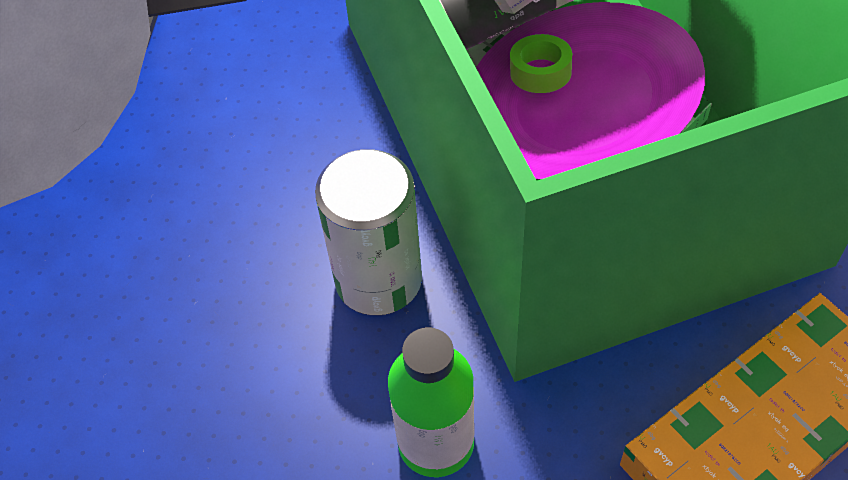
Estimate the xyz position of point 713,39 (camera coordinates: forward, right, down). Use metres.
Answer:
(0.837, 0.229, -0.159)

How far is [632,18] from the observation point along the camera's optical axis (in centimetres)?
84.2

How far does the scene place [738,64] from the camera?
811 mm

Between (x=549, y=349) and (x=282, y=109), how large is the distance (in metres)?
0.33

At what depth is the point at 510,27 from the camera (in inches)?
32.11

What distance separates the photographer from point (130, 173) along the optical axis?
2.848 ft

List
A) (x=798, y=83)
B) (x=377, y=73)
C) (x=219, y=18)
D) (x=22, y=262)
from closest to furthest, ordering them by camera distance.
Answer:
(x=798, y=83) < (x=22, y=262) < (x=377, y=73) < (x=219, y=18)

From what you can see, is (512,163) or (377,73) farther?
(377,73)

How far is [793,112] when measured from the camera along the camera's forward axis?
1.942 ft

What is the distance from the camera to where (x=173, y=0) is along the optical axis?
0.45m

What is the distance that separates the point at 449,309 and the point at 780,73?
0.961ft

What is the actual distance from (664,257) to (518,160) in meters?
0.15

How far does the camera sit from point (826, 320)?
28.60 inches

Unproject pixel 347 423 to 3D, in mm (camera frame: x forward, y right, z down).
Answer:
(738, -53, 128)

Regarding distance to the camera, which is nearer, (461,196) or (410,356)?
(410,356)

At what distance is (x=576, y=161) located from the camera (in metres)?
0.78

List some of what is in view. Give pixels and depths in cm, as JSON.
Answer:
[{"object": "bottle", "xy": [432, 404], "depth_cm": 62.9}, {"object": "can", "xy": [371, 230], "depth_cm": 68.6}]

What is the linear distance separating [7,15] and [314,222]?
1.857 feet
